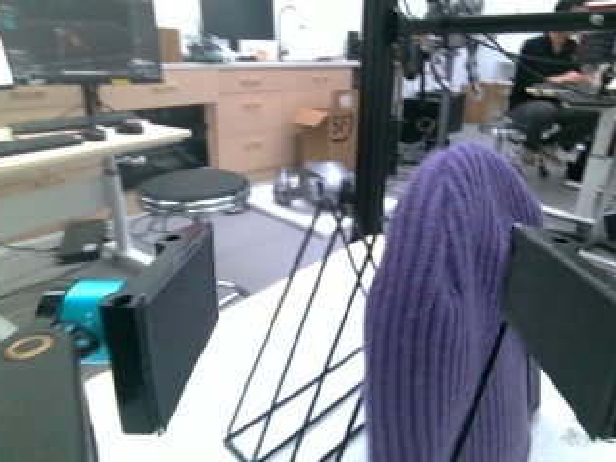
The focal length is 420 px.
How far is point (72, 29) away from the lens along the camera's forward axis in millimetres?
1513

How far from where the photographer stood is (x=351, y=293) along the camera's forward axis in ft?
1.659

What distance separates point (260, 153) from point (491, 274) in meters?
2.924

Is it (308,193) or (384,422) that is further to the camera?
(308,193)

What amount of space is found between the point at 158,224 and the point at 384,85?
163.1 centimetres

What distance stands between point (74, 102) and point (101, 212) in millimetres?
589

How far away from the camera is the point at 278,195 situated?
2.561m

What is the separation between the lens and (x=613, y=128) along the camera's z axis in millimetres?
2132

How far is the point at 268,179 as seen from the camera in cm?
314.9

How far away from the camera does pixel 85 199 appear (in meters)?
1.747

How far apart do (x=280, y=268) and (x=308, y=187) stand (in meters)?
0.718

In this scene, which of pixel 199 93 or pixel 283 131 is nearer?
pixel 199 93

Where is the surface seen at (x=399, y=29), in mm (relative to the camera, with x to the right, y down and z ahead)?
(271, -597, 1226)

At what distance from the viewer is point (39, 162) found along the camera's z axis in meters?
1.163

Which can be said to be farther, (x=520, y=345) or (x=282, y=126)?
(x=282, y=126)

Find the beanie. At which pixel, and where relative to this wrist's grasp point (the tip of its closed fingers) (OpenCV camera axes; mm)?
[451,308], offset (47, 25, 59)

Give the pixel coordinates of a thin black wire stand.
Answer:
(307, 357)

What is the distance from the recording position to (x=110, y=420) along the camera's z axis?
34.5 cm

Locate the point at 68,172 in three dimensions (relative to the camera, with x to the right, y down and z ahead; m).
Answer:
(-1.180, -0.290, 2.082)
